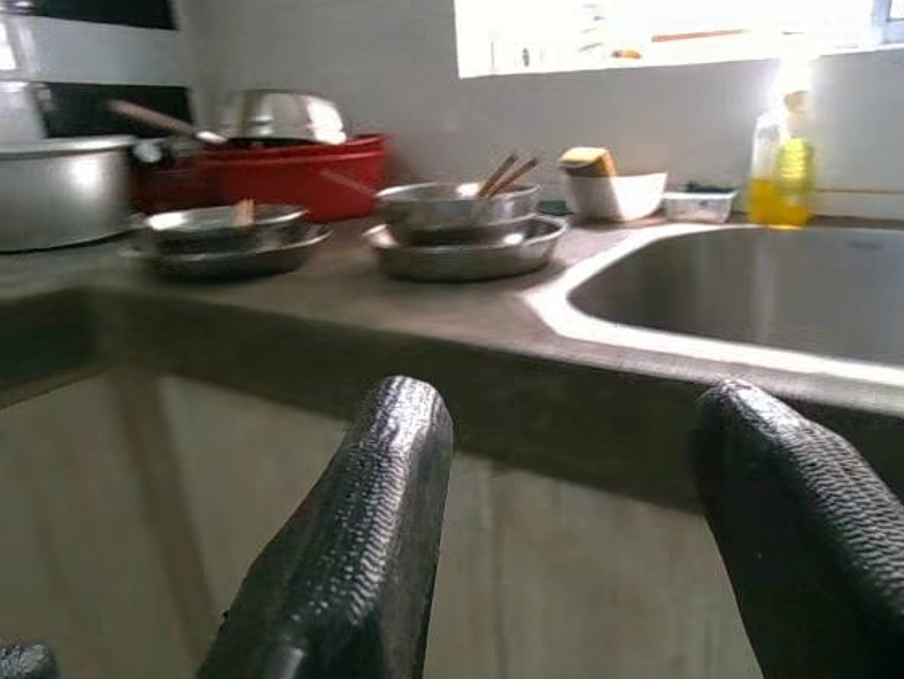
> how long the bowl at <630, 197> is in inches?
It's 4.5 inches long.
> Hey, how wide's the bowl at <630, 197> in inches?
About 2.1 inches.
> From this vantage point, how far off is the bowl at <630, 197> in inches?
Estimated at 30.9 inches.
